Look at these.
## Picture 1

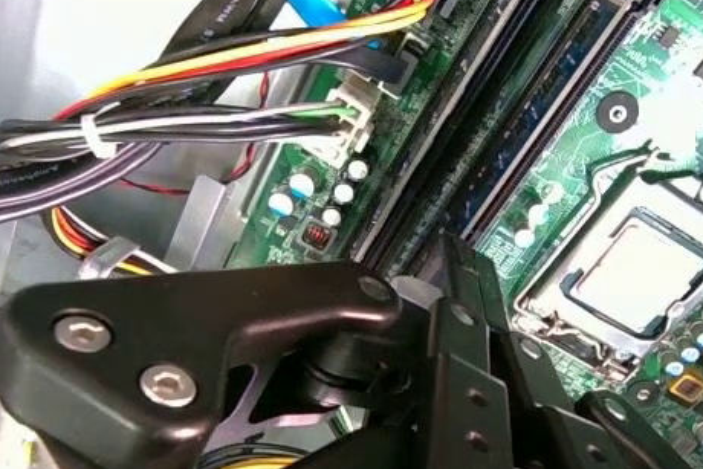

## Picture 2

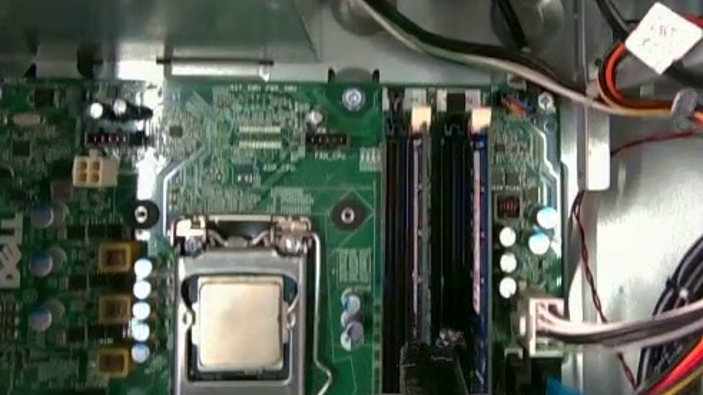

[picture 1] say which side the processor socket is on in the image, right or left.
Right.
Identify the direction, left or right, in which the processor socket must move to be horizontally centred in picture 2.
Right.
